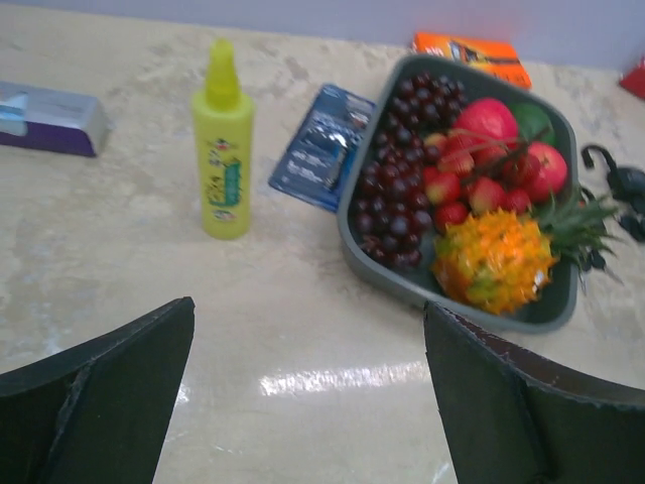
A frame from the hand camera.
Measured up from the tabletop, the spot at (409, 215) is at 6.2 cm.
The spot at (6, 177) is 0.0 cm above the tabletop.
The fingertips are 22.9 cm off the tabletop.
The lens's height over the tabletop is 37.0 cm.
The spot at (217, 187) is 8.7 cm above the tabletop.
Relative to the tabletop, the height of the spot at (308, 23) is 1.6 cm.
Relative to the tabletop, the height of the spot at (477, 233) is 9.0 cm.
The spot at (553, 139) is 5.5 cm above the tabletop.
